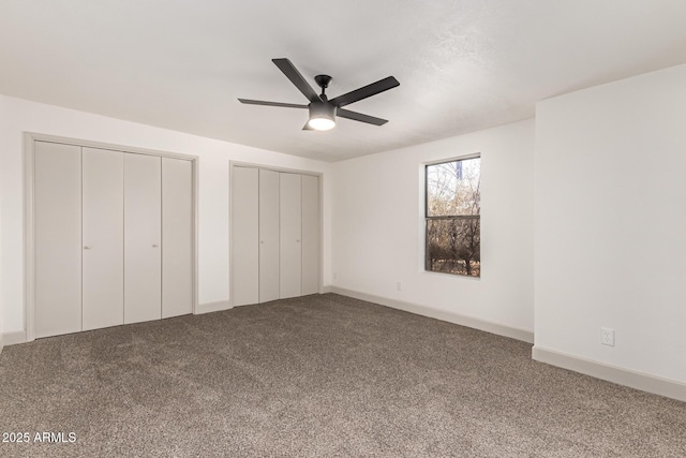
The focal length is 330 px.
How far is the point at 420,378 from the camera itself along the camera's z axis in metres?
2.67

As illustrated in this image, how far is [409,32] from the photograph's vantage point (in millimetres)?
2057

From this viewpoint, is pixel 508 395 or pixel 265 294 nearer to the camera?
pixel 508 395

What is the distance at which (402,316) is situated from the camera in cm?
451

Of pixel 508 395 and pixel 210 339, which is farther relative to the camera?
pixel 210 339

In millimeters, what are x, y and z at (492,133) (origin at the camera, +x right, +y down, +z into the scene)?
(1768, -1128, 3910)

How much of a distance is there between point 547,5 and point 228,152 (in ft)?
13.4

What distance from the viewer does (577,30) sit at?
2.01m

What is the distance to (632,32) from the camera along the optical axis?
2018 millimetres

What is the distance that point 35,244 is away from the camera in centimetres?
348

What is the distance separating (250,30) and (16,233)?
3236mm

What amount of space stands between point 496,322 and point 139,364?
3.68 metres

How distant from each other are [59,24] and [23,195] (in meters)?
2.21

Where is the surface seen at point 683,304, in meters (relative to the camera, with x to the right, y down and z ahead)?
(2.44, 0.54, 2.37)

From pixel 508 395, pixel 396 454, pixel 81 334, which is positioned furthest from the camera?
pixel 81 334

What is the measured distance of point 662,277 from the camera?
8.04ft

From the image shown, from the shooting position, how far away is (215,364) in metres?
2.90

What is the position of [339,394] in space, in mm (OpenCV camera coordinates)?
(-27, 1198, 2400)

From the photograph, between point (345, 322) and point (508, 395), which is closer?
point (508, 395)

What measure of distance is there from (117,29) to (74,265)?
9.27 ft

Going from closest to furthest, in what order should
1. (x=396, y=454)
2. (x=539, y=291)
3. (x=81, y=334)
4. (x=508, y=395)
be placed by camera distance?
1. (x=396, y=454)
2. (x=508, y=395)
3. (x=539, y=291)
4. (x=81, y=334)

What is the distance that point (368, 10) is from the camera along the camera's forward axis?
1.85 meters

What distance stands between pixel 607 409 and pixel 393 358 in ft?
5.09
